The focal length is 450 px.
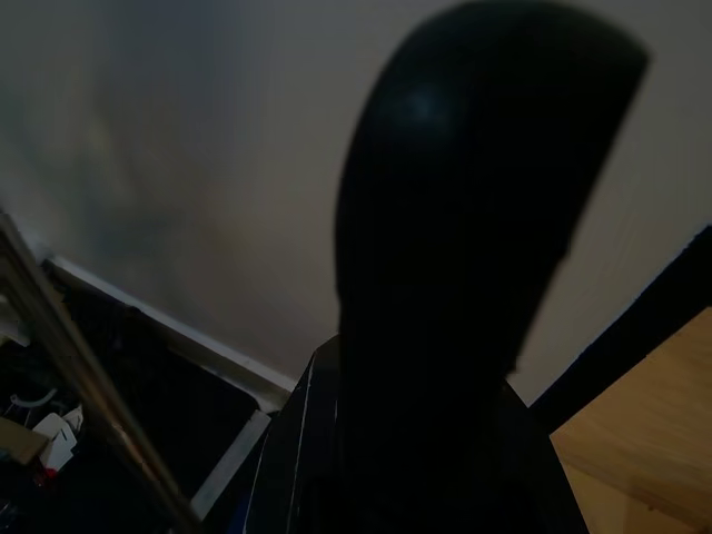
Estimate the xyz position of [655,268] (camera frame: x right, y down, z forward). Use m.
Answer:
(0.213, 0.007, 0.310)

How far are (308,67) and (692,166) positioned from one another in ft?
0.848

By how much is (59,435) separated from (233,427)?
0.740 ft

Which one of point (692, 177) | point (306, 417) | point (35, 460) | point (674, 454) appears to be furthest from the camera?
point (674, 454)

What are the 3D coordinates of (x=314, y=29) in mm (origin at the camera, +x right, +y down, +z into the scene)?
(-25, -160, 313)

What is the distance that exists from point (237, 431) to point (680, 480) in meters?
0.777

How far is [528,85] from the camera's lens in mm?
89

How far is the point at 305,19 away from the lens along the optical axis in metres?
0.312

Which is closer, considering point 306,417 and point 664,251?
point 306,417

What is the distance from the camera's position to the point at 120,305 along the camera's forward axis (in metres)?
0.710

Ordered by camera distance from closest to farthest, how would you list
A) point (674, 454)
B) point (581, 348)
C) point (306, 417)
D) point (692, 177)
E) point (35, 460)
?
point (306, 417) < point (692, 177) < point (581, 348) < point (35, 460) < point (674, 454)

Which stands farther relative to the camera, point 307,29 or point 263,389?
point 263,389

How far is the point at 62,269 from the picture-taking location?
74.8cm

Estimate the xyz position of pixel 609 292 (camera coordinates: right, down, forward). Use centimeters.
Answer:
(19.6, 2.5, 33.8)

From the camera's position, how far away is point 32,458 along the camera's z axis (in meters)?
0.585

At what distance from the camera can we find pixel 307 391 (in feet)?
0.287

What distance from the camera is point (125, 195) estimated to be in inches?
21.25

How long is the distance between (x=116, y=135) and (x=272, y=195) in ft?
0.630

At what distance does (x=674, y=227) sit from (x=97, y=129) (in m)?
0.536

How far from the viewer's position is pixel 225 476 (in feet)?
2.002

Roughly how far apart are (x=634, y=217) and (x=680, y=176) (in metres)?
0.037

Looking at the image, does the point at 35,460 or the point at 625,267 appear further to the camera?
the point at 35,460

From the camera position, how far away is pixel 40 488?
0.574 meters
